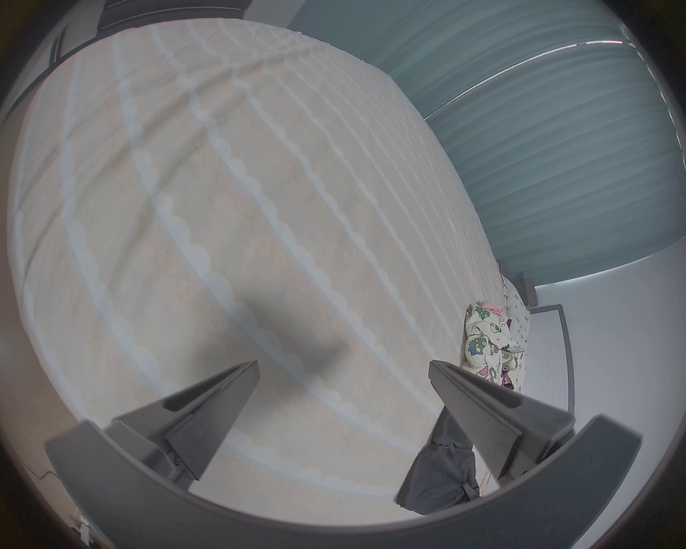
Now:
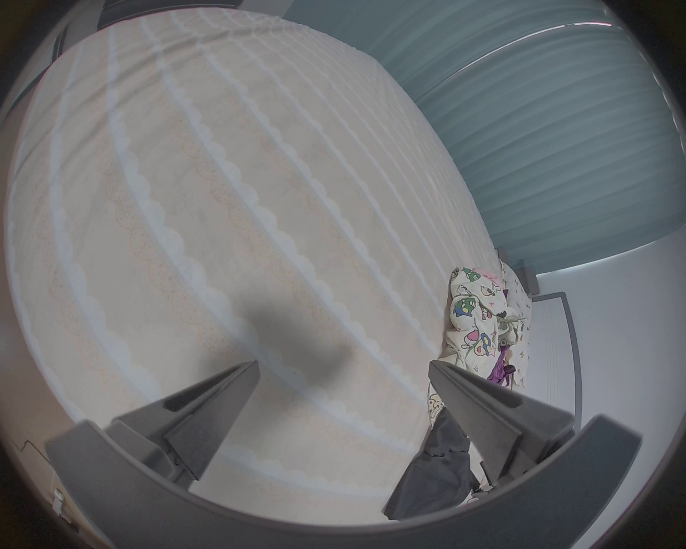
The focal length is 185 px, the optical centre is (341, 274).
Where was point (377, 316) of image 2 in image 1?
[420, 371]
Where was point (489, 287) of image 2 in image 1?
[496, 324]
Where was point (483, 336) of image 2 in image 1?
[491, 370]
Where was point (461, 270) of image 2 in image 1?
[474, 310]
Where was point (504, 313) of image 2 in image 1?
[507, 346]
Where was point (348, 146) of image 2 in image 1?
[396, 215]
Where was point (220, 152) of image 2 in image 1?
[308, 258]
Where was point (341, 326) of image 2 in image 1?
[401, 386]
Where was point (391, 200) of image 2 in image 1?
[427, 263]
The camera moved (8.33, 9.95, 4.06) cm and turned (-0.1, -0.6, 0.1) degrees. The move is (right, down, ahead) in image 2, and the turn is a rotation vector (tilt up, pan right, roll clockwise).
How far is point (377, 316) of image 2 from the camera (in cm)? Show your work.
Same point in image 1: (420, 371)
Lens distortion: too large to triangulate
Depth by eye: about 21.2 cm
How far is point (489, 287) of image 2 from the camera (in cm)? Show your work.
Same point in image 1: (496, 324)
Lens distortion: too large to triangulate
Depth by eye: about 34.7 cm
